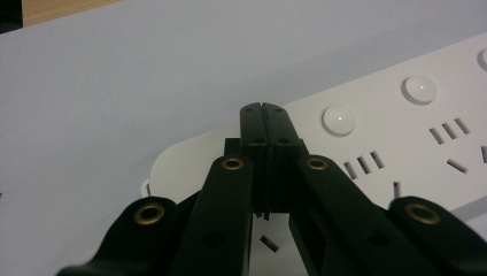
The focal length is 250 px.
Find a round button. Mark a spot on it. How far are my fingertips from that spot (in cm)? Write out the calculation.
Where the fingertips would meet: at (265, 142), depth ≈ 11.2 cm
Round button: at (339, 117), depth ≈ 11.2 cm
Forward = object depth − fingertip depth = 11.2 − 11.2 = 0.0 cm
Right of the fingertips ≈ 3.3 cm
Down from the fingertips ≈ -1.1 cm
Distance = √(forward² + right² + down²) = √(0.0² + 3.3² + (-1.1)²) = 3.5 cm
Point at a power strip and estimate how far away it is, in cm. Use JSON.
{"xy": [396, 123], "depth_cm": 11.1}
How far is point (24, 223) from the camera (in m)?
0.132
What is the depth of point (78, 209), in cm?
13.4
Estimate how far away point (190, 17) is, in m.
0.183
